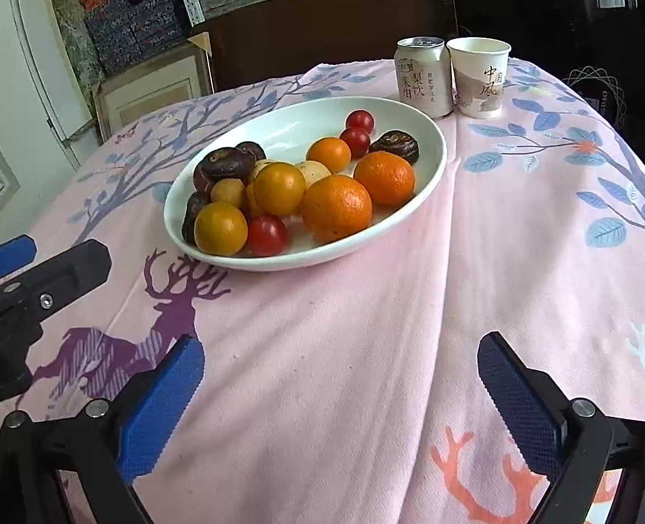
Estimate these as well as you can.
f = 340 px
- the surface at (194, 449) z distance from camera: 6.6 in
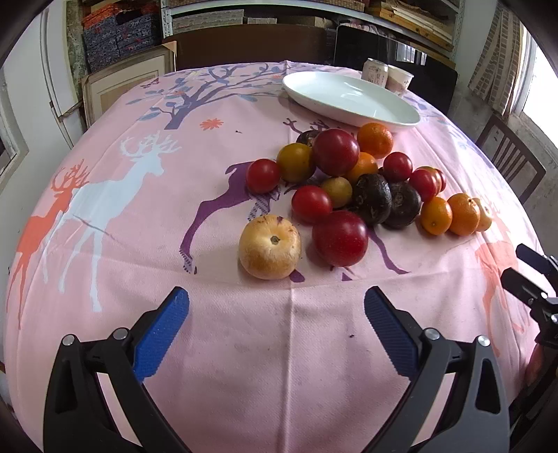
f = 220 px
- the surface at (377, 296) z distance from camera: 3.7 in
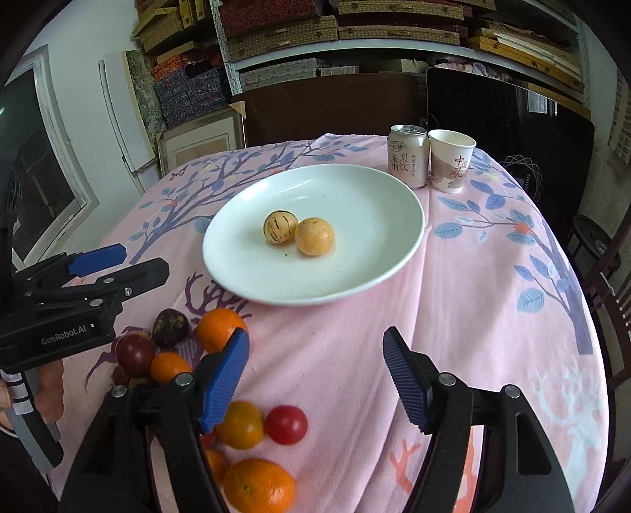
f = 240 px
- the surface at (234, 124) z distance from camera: 39.5 in
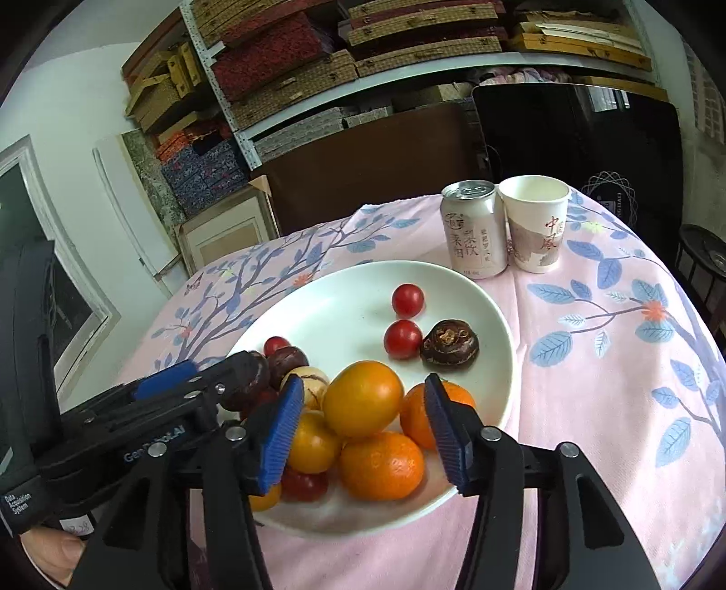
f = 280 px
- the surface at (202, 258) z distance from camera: 49.0 in
